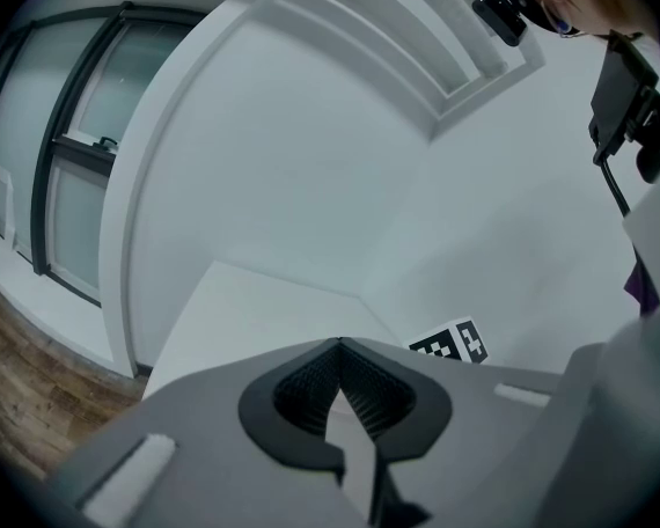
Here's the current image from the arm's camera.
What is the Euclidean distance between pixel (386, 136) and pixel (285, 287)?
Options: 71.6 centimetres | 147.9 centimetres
71.6 centimetres

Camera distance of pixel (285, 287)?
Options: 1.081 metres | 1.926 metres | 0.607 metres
0.607 metres

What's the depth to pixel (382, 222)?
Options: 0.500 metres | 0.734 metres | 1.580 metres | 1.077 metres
0.734 metres

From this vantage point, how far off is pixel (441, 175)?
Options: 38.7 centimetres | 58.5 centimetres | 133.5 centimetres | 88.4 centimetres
58.5 centimetres

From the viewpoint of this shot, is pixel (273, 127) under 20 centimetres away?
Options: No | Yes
No

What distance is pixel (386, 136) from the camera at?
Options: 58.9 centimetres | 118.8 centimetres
58.9 centimetres

